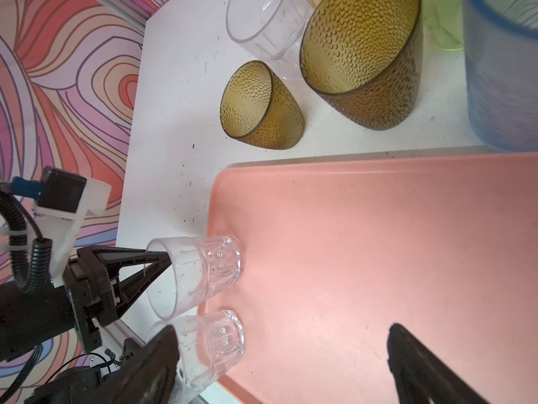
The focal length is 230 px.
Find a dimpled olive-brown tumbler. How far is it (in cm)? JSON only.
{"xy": [361, 43], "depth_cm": 19.5}
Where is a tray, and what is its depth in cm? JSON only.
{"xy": [467, 248], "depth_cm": 17.8}
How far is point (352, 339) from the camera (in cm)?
22.2
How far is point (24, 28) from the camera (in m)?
0.491
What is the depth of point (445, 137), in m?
0.195
